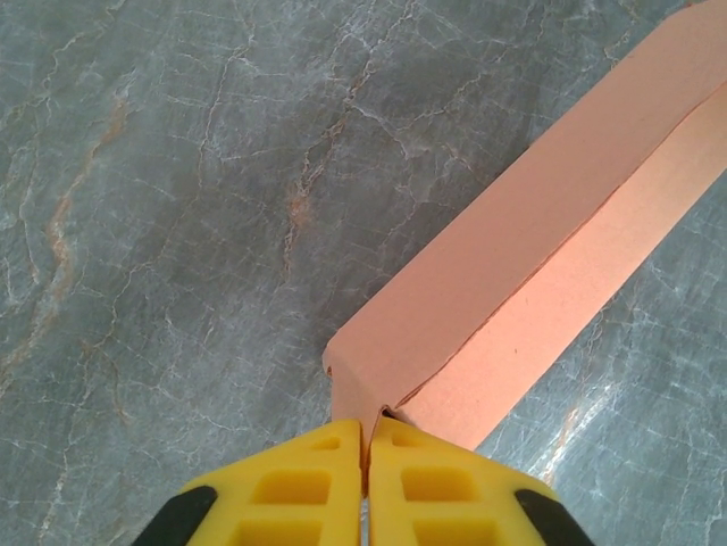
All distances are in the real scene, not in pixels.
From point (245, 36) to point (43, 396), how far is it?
19.9 cm

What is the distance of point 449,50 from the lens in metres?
0.240

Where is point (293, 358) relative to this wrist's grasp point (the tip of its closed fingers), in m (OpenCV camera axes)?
(-0.032, 0.005, 0.117)

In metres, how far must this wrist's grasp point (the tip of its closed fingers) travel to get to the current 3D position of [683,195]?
0.110

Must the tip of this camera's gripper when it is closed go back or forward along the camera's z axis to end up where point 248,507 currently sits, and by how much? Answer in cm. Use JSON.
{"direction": "back", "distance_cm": 3.4}

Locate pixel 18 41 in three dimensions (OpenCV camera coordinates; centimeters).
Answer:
(-16.8, -11.5, 22.0)

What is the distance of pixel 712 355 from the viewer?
228mm

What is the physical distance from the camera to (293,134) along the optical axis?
22.6 cm

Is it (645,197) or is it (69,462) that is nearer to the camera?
(645,197)

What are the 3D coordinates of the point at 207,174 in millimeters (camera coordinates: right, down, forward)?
(-74, -49, 219)

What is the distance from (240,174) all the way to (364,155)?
0.063 m

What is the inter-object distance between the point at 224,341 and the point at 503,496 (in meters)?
0.170

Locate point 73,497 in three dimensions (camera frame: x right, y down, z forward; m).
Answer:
(-0.125, 0.098, 0.195)

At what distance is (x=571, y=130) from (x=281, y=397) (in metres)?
0.161

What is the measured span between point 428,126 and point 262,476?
0.203 metres

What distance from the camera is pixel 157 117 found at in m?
0.221

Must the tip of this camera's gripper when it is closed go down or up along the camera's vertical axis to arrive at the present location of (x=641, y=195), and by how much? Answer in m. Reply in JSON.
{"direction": "up", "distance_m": 0.054}

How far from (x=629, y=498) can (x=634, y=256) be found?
0.522ft

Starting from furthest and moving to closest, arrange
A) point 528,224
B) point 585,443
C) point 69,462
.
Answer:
point 585,443 > point 69,462 > point 528,224

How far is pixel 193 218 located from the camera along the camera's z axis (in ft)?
0.708

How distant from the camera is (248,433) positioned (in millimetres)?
204

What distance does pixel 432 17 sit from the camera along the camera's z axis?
0.242 meters

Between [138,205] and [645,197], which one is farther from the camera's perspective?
[138,205]

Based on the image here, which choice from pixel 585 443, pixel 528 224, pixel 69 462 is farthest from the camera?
pixel 585 443

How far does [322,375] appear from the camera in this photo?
0.210 metres

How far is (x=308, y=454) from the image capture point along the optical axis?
7.4cm
